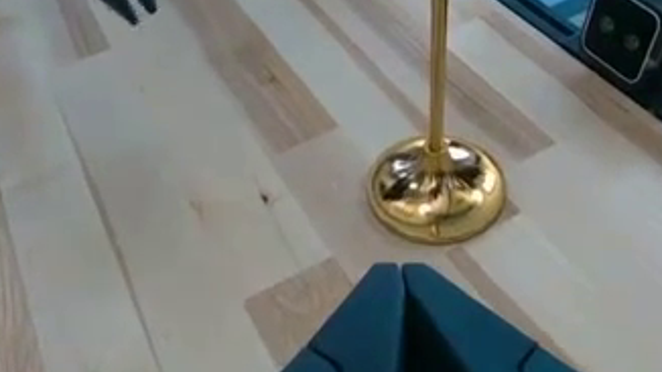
| distance the spot at (x=628, y=145) to the spot at (x=390, y=43) (centimetres) | 15.7 |
| distance the spot at (x=39, y=370) to the spot at (x=636, y=314) (centimetres) | 26.1 |
| distance the spot at (x=443, y=240) to the spot at (x=573, y=297) (centimetres) | 6.3 |
| which nearer the spot at (x=39, y=370) vs the spot at (x=390, y=43) | spot at (x=39, y=370) |
| closest between the spot at (x=636, y=314) and the spot at (x=628, y=145) | spot at (x=636, y=314) |
| the spot at (x=443, y=240) depth (centimetres) | 30.9 |
| depth at the spot at (x=537, y=3) (centimetres) | 42.7 |
